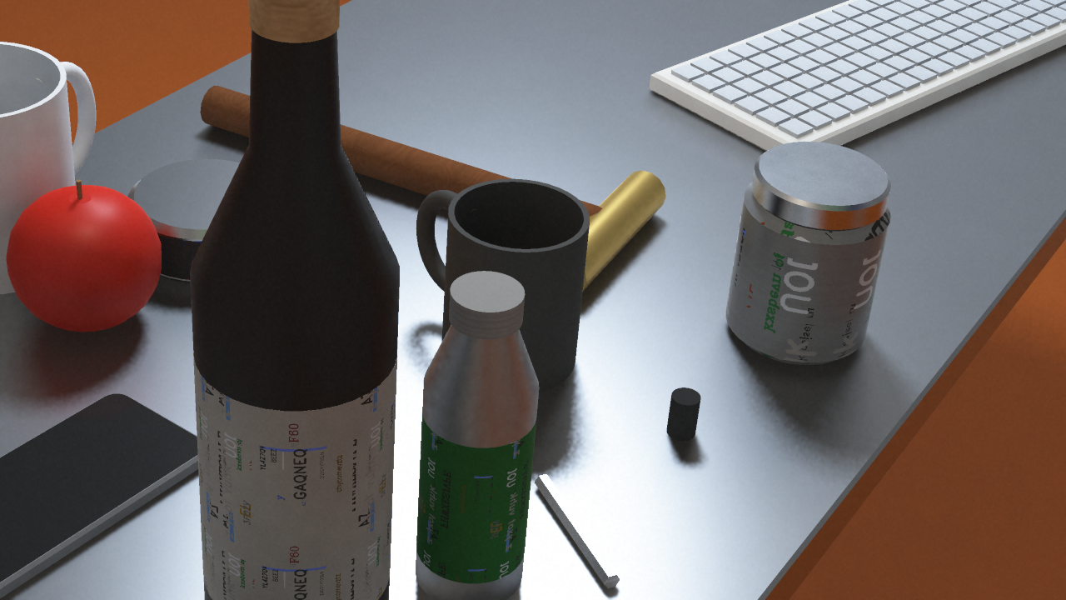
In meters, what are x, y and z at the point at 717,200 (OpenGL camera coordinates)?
(0.113, 0.061, -1.081)

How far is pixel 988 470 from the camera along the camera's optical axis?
185.4 centimetres

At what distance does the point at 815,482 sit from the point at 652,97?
0.403 meters

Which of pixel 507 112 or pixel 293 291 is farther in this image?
pixel 507 112

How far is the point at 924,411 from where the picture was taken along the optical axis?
94.3cm

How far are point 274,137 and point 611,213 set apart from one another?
430 mm

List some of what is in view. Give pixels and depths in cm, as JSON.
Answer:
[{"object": "bottle", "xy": [477, 446], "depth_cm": 72.0}]

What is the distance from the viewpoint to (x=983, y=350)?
6.694 feet

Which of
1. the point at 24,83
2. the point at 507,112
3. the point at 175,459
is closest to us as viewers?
the point at 175,459

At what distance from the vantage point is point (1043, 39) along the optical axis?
4.199 ft

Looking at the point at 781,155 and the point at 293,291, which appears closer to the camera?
the point at 293,291

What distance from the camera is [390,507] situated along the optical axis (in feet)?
2.295

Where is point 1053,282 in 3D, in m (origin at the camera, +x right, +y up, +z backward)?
(0.640, 0.021, -2.174)

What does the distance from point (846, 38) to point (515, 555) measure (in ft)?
2.022

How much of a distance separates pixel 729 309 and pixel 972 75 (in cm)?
37.4

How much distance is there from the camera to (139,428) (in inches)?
33.26

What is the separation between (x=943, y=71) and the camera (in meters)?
1.216

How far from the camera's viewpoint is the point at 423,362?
0.920m
